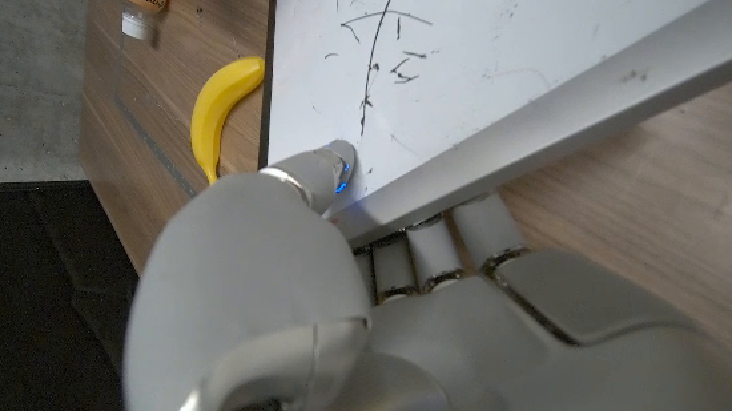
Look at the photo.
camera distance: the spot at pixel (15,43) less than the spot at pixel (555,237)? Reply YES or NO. NO
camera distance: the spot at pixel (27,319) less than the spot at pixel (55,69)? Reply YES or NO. YES
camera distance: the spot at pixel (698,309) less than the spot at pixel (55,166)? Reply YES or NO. YES
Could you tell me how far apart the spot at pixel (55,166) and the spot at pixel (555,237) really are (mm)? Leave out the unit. 1100
